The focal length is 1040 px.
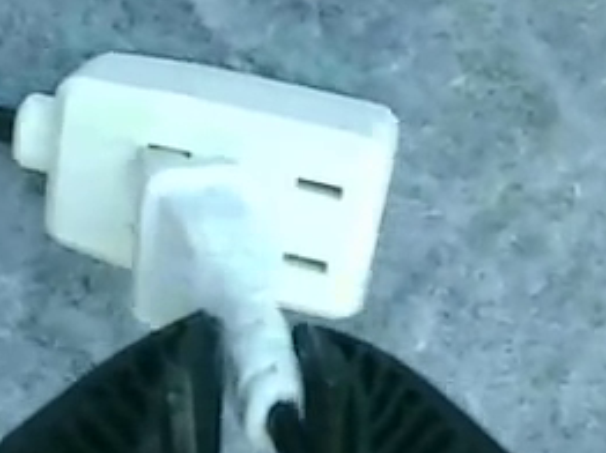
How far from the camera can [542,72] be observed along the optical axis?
6.02 inches

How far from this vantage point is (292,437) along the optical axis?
0.388ft

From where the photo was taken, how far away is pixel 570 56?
0.15 meters

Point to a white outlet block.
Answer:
[331,162]

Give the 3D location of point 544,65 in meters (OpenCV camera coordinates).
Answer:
(0.036, -0.024, 0.152)

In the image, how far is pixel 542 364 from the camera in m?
0.18

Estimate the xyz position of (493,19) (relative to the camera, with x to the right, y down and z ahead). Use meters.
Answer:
(0.028, -0.030, 0.150)

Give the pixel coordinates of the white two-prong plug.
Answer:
(200,241)

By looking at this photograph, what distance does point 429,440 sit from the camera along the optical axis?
0.355ft

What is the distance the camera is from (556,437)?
19.2 cm

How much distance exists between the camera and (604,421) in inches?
7.46

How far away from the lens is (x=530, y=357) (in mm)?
182
